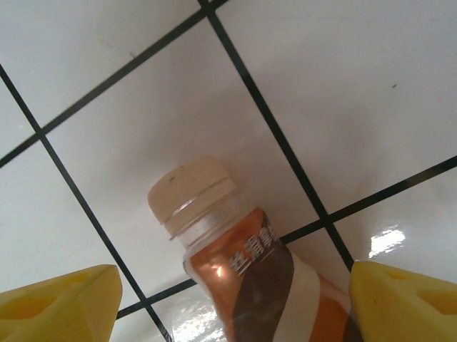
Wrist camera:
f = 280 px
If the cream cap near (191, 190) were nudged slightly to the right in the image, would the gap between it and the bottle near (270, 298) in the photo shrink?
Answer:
yes
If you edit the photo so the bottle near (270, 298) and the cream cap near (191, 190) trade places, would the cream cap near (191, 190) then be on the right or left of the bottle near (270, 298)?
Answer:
right
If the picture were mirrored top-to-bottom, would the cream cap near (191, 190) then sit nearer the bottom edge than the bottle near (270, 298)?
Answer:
yes
